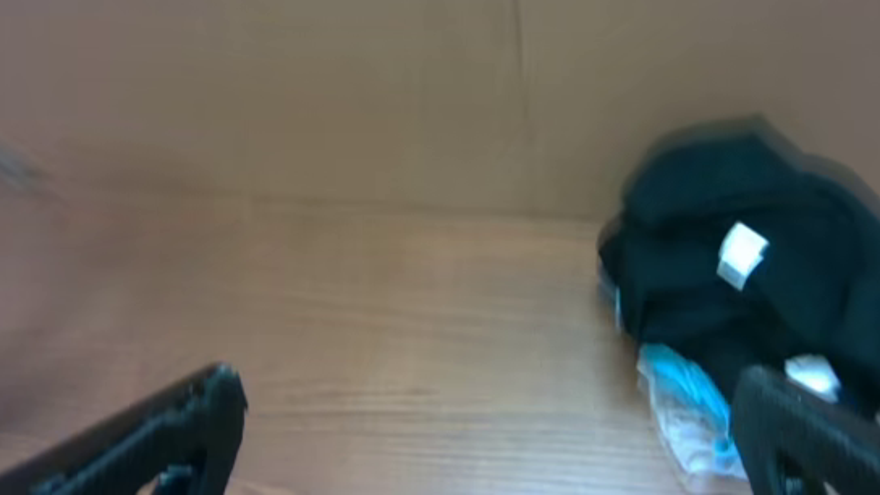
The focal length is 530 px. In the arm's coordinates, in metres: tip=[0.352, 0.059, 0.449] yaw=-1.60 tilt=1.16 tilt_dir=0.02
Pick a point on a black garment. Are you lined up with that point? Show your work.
Black garment: pixel (832, 301)
Going straight down, the gripper lands: below the image
Error right in the image ≈ 0.232 m
Error up in the image ≈ 0.174 m
Image right, in the arm's axes = (cos(yaw), sin(yaw)) = (cos(-1.60), sin(-1.60)) = (-0.029, -1.000)
Image up, in the arm's axes = (-sin(yaw), cos(yaw)) = (1.000, -0.029)
Move = error right × image right + error up × image up = 0.232 × (-0.029, -1.000) + 0.174 × (1.000, -0.029) = (0.167, -0.237) m
New position = tip + move = (0.352, 0.059) + (0.167, -0.237) = (0.519, -0.178) m
Distance to move = √(0.167² + (-0.237)²) = 0.290 m
Lined up (within 0.02 m)? 0.290 ≥ 0.02, so no
